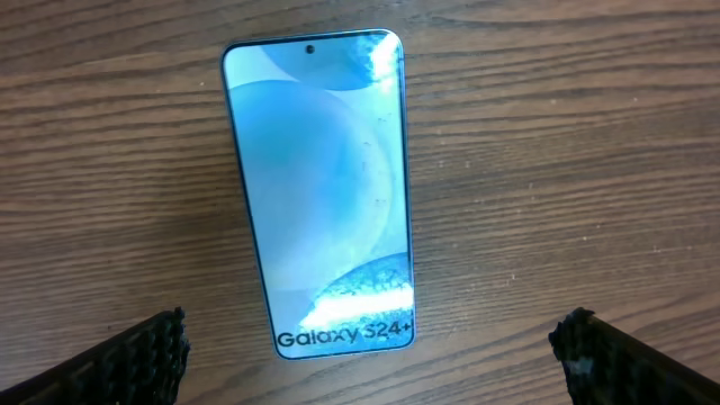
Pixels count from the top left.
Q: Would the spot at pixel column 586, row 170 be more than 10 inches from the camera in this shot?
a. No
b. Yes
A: a.
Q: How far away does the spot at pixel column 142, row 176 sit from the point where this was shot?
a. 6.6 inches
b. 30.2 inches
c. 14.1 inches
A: a.
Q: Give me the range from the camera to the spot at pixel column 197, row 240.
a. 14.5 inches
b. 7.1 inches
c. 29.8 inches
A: b.
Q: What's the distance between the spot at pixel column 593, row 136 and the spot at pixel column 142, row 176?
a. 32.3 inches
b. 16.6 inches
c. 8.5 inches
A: c.
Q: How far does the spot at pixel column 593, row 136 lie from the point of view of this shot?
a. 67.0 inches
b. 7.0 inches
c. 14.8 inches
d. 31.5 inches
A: b.
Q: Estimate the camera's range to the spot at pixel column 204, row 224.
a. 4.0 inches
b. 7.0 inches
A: b.
